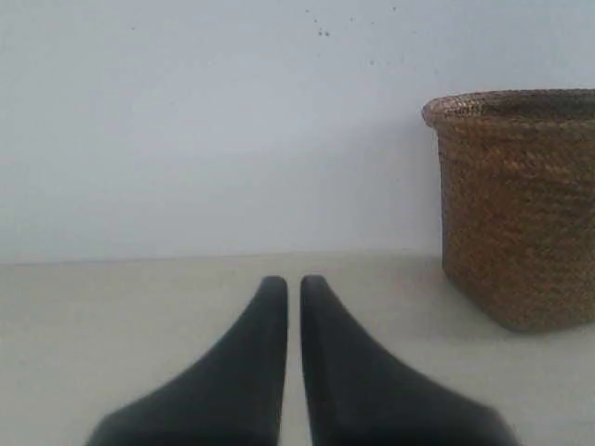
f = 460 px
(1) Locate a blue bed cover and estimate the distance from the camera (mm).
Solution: Blue bed cover not found
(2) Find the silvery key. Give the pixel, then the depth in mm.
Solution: Silvery key not found
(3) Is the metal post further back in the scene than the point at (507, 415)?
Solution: Not visible
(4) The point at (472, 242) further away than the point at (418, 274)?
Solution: No
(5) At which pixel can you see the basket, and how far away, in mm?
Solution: (516, 204), 462mm
